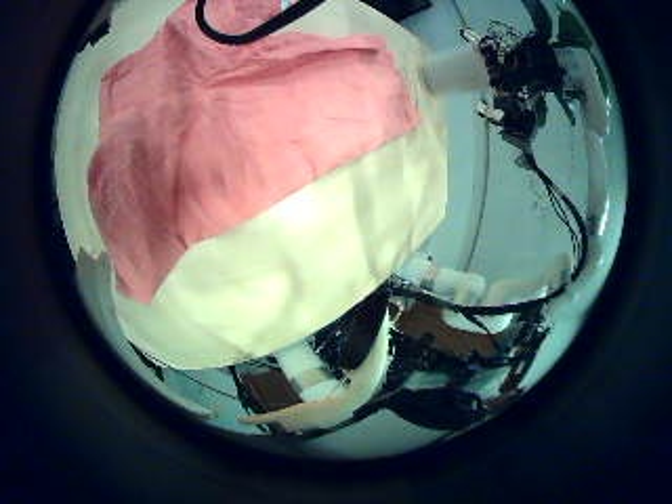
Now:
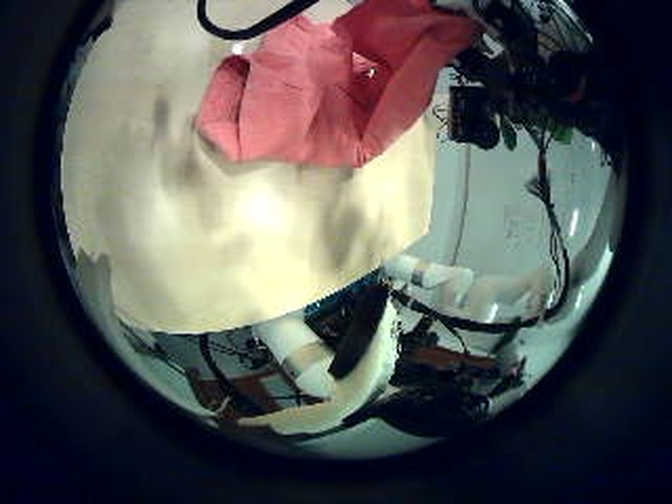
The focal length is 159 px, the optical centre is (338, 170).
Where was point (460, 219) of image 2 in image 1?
[482, 188]
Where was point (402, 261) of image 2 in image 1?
[414, 264]
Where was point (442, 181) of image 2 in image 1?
[458, 147]
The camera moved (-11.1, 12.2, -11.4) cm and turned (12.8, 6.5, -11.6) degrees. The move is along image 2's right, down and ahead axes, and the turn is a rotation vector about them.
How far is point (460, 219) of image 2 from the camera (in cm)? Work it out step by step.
In image 1: (482, 188)
Lens distortion: too large to triangulate
Depth by eye ≈ 97.0 cm
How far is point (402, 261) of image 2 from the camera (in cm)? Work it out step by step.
In image 1: (414, 264)
Lens distortion: too large to triangulate
Depth by eye ≈ 49.7 cm
